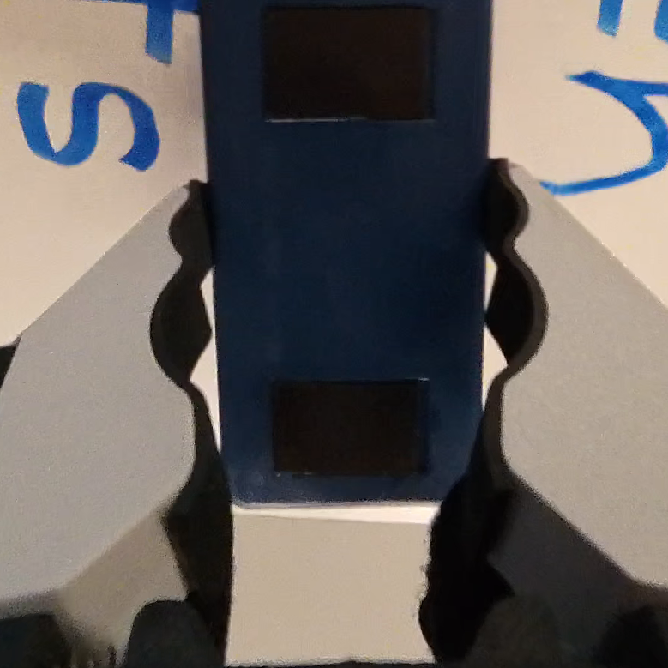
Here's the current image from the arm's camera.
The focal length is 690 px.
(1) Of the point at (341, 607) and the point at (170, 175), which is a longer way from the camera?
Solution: the point at (341, 607)
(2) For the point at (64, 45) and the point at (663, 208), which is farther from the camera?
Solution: the point at (663, 208)
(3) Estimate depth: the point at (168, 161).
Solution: around 16.7cm
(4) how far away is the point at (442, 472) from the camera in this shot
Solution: around 14.9cm
